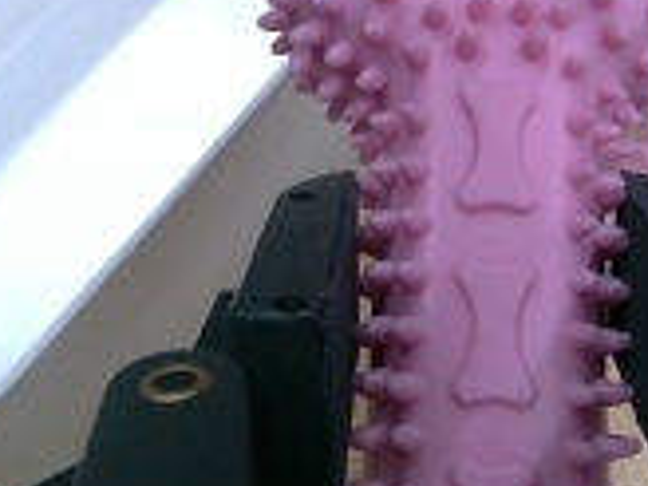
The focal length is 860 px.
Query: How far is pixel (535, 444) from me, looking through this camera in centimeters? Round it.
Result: 8
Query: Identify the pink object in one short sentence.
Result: It looks like a spiky rubber dog chew toy.
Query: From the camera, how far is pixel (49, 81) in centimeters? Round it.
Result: 34
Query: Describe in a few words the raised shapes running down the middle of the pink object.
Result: Bone-like outlines with flared ends
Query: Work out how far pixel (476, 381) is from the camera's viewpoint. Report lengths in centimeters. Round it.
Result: 8
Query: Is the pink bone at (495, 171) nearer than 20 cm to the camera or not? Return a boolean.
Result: True
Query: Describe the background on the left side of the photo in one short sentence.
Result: A bright white area with a diagonal edge meets a plain beige-grey surface.
